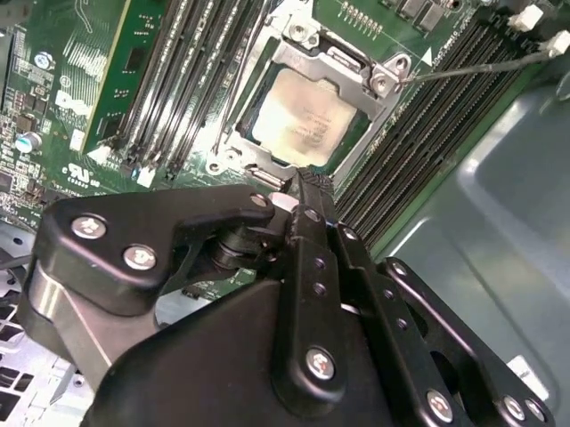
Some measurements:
**Question:** Please tell me the depth of the cpu cover @ (356,76) as seen from the camera. In centimeters, please.
**Answer:** 16.3 cm.

**Question:** Depth to the point at (81,190), please. In centimeters, please.
**Answer:** 20.2 cm.

**Question:** how far away is the point at (196,390) from the camera in this shot
In centimeters, please.
**Answer:** 5.5 cm.

**Question:** Distance of the point at (83,22) from the lens? In centimeters, please.
**Answer:** 15.8 cm.

**Question:** Relative to the camera, is the point at (290,351) farther off than the point at (31,51)? True or false?
**Answer:** False.

**Question:** What is the distance between the camera and the point at (254,123)? In centimeters, please.
**Answer:** 17.8 cm.

**Question:** From the camera, how far is the point at (27,57)? In centimeters, please.
**Answer:** 16.4 cm.

**Question:** How far from the point at (81,190) is the point at (83,22)? In centimeters, please.
**Answer:** 9.0 cm.

